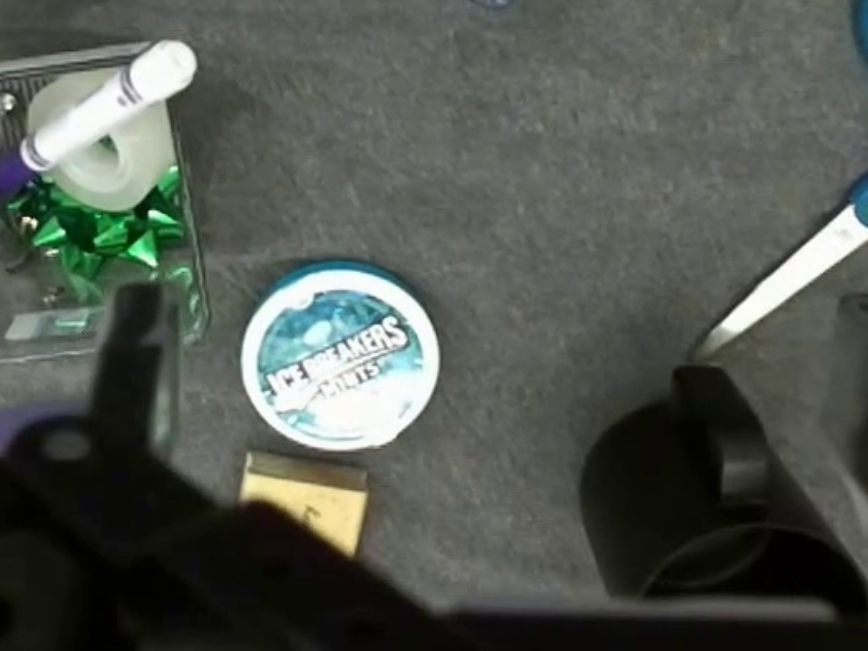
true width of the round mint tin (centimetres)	7.7
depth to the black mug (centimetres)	40.9
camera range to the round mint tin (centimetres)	48.2
